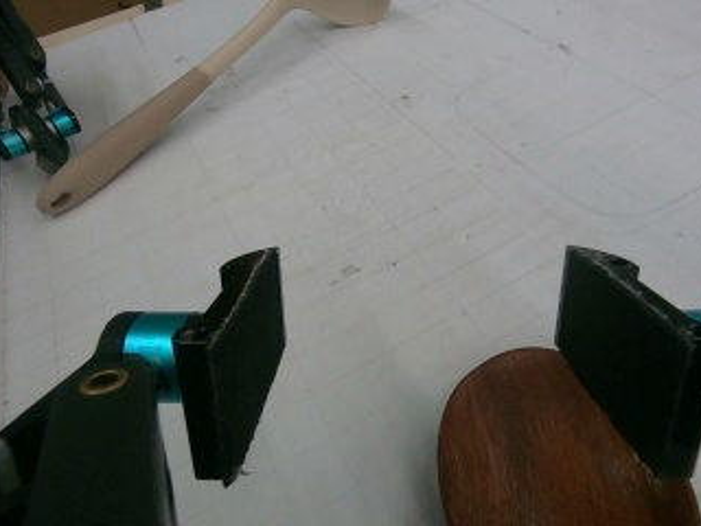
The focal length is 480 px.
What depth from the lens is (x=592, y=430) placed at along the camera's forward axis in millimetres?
146

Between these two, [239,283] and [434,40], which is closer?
[239,283]

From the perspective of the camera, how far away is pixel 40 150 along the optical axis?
28.7 centimetres

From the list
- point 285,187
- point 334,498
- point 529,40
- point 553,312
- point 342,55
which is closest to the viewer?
point 334,498

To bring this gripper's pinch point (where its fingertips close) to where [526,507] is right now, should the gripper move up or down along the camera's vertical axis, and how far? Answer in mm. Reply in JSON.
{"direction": "down", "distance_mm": 63}

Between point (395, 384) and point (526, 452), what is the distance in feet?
0.172

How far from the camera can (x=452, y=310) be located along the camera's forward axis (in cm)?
19.6

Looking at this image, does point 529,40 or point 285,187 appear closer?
point 285,187

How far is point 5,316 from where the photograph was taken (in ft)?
0.789

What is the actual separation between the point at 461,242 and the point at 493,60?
171mm

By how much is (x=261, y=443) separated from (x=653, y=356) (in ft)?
0.457

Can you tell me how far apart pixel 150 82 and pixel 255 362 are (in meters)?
0.367

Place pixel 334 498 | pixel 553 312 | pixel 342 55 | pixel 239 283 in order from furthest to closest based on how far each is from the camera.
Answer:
pixel 342 55
pixel 553 312
pixel 334 498
pixel 239 283

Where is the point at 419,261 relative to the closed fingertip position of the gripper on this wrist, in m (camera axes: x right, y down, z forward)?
(0.017, -0.009, 0.105)

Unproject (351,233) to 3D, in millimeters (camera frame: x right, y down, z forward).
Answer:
(1, -15, 236)

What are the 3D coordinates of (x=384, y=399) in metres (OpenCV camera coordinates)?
(0.013, 0.051, 0.176)

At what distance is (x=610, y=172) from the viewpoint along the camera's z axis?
0.232 meters

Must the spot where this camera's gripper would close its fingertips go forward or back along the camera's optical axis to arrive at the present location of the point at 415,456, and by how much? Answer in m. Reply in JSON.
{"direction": "forward", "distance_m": 0.049}

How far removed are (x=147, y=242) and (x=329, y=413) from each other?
146 mm

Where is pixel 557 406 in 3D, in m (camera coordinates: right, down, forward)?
(0.068, 0.047, 0.152)

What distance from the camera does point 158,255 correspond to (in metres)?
0.250

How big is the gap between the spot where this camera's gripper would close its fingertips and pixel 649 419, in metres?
0.054

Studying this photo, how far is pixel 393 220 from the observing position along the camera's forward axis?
237 millimetres

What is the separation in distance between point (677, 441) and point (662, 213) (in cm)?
17.6

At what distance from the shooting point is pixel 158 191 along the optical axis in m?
0.287

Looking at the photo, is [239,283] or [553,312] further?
[553,312]

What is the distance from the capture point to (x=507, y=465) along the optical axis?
0.472ft
